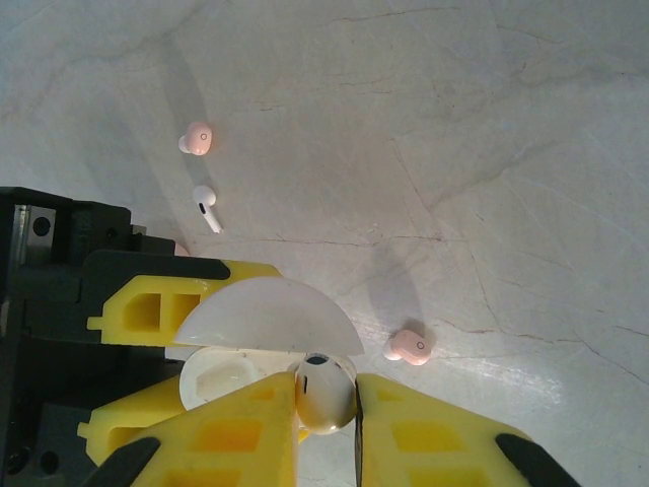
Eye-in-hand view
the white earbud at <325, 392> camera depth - 8.2 centimetres
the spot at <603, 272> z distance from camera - 18.0 centimetres
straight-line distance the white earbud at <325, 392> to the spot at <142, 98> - 27.1 centimetres
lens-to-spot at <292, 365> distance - 10.6 centimetres
